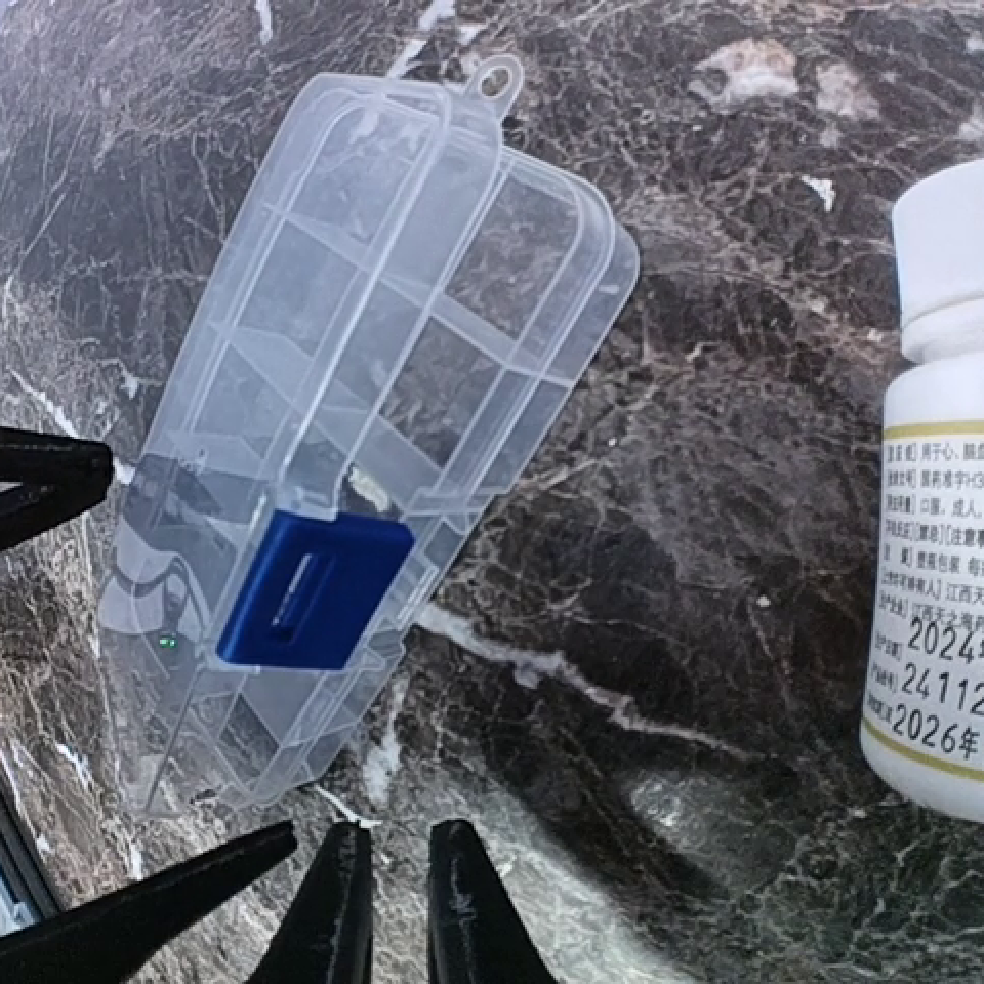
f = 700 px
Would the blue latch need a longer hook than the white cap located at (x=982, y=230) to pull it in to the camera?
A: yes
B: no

A

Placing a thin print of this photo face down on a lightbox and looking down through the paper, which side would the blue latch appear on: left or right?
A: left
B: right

B

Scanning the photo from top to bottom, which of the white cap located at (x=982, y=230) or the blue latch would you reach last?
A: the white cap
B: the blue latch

B

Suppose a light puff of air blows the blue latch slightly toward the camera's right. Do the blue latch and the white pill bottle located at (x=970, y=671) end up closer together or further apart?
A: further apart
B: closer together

B

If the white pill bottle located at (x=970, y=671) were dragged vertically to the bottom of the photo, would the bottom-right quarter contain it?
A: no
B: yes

B

